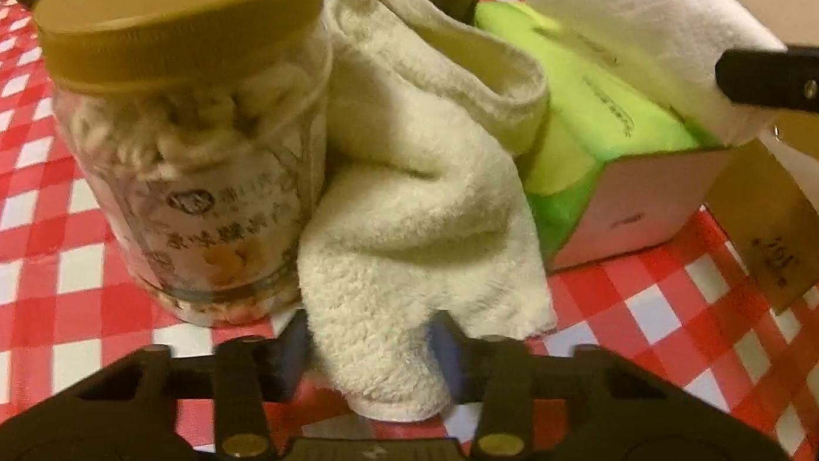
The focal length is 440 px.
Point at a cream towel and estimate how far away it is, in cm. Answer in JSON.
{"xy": [422, 224], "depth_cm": 14.8}
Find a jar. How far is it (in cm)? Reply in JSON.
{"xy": [184, 47], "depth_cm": 8.7}
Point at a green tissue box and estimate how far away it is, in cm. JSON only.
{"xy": [614, 174], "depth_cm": 14.2}
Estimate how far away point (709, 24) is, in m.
0.102
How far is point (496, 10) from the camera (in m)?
0.203
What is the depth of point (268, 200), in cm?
13.4
